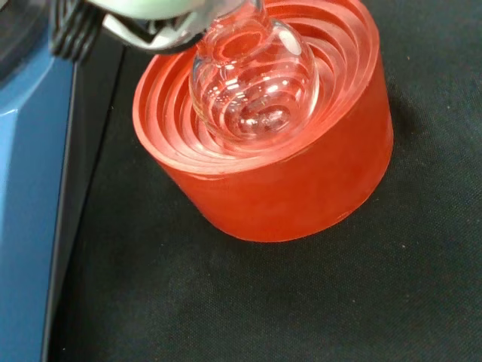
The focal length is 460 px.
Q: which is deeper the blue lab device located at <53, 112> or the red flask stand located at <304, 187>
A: The blue lab device
